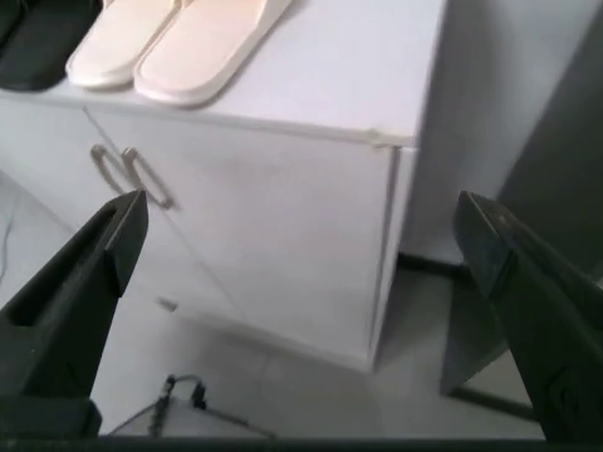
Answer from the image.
point (407, 383) distance to camera: 38.0 inches.
camera-to-handles located at (131, 176) distance: 17.7 inches.
point (359, 386) depth value: 38.3 inches.
real distance point (359, 386) to the handles located at (131, 176): 29.7 inches.
point (211, 350) depth (from camera): 40.7 inches.
point (108, 39) range from camera: 14.8 inches.
